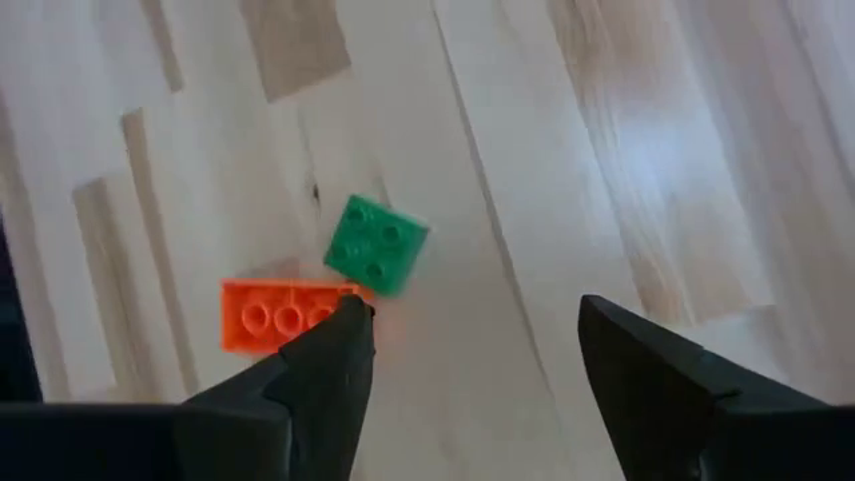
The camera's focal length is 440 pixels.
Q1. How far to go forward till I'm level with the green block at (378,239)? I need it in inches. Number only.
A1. 3

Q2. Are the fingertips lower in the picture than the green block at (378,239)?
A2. yes

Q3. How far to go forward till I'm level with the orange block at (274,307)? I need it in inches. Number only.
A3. 3

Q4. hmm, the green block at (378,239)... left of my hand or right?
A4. left

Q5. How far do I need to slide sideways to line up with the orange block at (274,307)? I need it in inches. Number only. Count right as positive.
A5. -3

